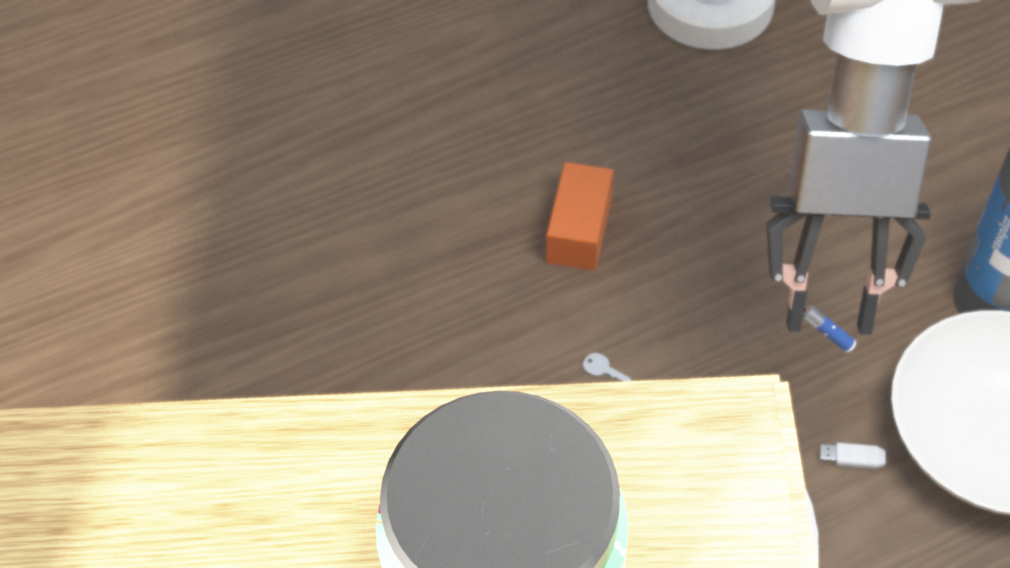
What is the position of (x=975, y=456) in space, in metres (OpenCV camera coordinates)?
(0.352, 0.129, 1.117)

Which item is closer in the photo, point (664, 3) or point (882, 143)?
point (882, 143)

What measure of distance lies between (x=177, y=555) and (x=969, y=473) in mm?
745

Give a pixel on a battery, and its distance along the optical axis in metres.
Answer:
(828, 328), 1.020 metres

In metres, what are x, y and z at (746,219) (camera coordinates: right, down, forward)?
(0.202, -0.054, 1.250)

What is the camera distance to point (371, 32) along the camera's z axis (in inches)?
54.36

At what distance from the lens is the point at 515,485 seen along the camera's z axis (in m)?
0.389

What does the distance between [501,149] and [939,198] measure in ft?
1.229

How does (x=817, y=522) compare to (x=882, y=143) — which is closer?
(x=882, y=143)

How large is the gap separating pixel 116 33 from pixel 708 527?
40.10 inches

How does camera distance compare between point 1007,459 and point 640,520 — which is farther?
point 1007,459

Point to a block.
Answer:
[579,216]

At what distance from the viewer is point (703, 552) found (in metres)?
0.519

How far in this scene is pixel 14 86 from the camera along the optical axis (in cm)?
135.6

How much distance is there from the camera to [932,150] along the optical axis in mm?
1285

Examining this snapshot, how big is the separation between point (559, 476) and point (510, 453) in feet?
0.048

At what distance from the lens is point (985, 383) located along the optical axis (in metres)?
1.150

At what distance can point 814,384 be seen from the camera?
45.65 inches

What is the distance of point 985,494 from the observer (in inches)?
42.99
